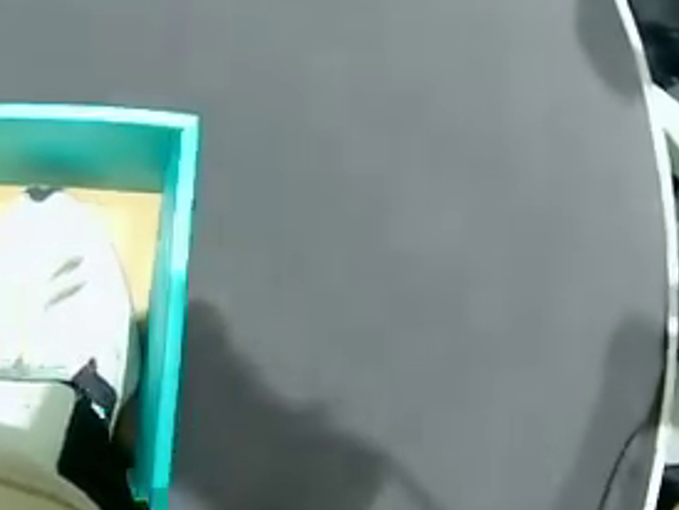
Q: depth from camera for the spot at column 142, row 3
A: 40.3cm, roughly.
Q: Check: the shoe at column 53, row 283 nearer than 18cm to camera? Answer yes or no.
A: No.
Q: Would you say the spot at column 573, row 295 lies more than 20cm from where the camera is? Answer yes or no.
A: Yes.
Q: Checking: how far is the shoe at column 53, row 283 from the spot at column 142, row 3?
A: Just about 27.6cm.
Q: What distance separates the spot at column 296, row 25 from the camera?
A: Roughly 45.1cm.
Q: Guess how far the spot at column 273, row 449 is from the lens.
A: Around 38.3cm.
